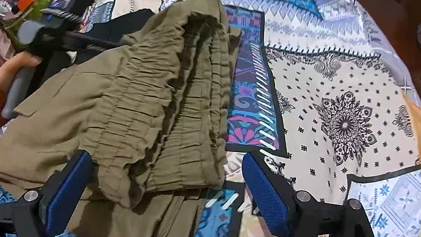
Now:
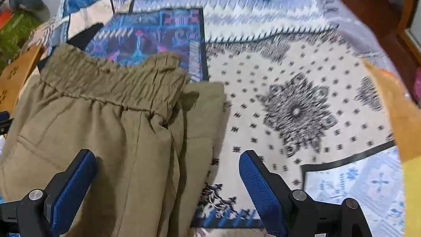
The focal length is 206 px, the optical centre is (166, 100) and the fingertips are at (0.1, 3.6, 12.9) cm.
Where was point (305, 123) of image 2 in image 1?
[352, 137]
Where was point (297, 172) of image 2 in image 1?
[344, 179]
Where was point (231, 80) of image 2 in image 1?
[291, 85]
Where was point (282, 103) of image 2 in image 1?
[332, 116]
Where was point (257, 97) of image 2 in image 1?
[314, 106]
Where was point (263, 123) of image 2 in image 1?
[321, 130]
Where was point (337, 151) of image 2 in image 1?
[374, 167]
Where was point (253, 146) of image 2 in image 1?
[316, 148]
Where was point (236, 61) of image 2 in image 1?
[293, 69]
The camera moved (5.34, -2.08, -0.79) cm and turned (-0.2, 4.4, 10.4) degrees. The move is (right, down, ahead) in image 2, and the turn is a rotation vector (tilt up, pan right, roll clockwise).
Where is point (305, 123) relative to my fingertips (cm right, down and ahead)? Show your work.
In image 1: (352, 137)
Lens distortion: too large to triangulate
Estimated depth ≈ 18.3 cm
Right of the camera ≈ 14.9 cm
Down from the camera ≈ 2.5 cm
Offset = (right, down, depth) − fingertips = (14.9, 2.5, 18.3) − (0.1, 3.6, 12.9) = (14.8, -1.1, 5.4) cm
Between the fingers? no
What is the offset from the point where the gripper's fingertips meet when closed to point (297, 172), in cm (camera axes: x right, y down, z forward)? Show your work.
In image 1: (344, 179)
Lens distortion: too large to triangulate
Estimated depth ≈ 15.7 cm
Right of the camera ≈ 12.4 cm
Down from the camera ≈ 6.8 cm
Offset = (right, down, depth) − fingertips = (12.4, 6.8, 15.7) − (0.1, 3.6, 12.9) = (12.3, 3.2, 2.8) cm
Between the fingers? no
